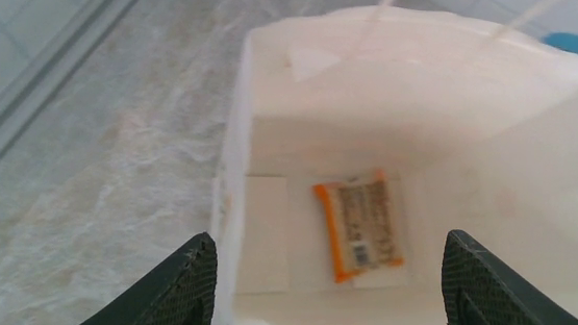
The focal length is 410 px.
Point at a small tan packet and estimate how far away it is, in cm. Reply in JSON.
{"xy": [358, 225], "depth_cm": 41.7}
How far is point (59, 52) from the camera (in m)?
0.414
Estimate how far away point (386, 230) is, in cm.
42.7
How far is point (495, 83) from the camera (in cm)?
26.6
